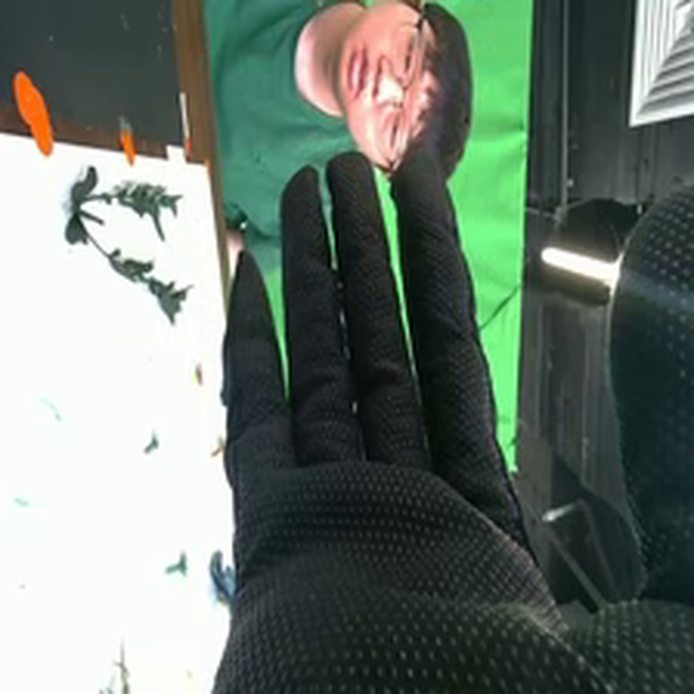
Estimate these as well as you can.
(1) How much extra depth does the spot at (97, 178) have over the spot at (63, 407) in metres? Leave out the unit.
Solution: 0.037
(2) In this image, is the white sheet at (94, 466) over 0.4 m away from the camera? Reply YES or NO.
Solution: NO
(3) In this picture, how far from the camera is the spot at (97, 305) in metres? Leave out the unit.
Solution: 0.203
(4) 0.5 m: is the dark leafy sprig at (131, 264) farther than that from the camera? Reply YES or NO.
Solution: NO
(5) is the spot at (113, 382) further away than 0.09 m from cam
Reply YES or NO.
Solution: YES
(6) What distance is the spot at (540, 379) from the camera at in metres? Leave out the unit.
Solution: 2.789
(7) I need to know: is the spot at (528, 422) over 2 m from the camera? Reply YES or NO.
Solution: YES
